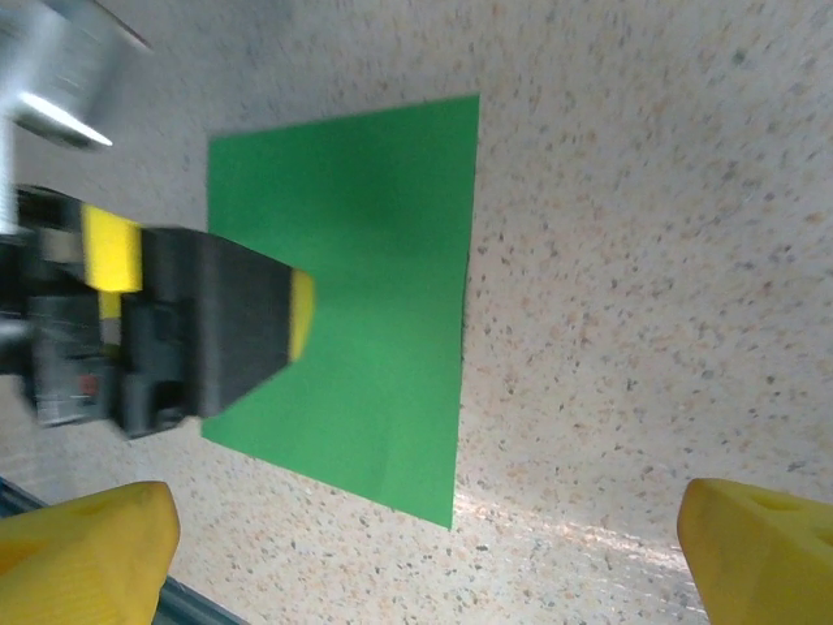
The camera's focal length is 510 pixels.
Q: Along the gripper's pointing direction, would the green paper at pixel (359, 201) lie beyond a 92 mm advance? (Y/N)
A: Y
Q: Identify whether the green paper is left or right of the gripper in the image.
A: left
